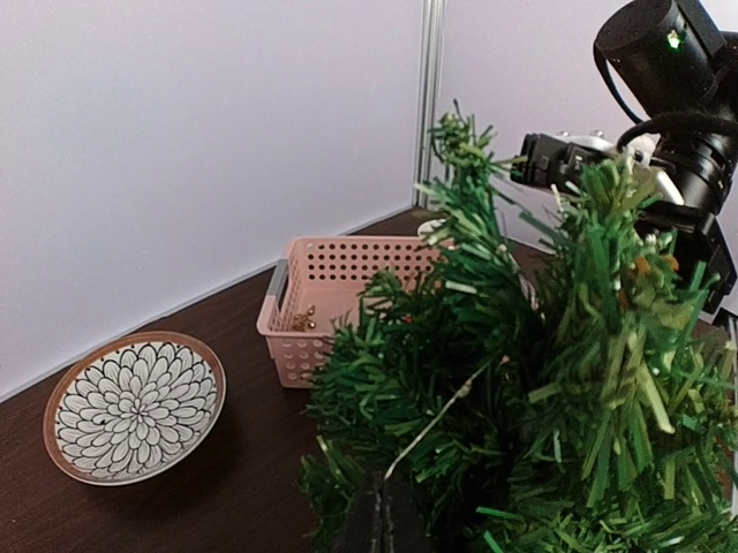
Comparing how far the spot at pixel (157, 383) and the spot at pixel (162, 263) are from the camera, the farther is the spot at pixel (162, 263).
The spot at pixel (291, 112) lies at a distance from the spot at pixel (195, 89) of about 170 millimetres.
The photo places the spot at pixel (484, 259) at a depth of 110 millimetres.
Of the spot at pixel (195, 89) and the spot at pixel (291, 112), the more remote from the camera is the spot at pixel (291, 112).
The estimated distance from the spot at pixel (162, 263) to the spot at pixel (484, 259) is 515 millimetres.
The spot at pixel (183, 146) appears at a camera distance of 456 millimetres.
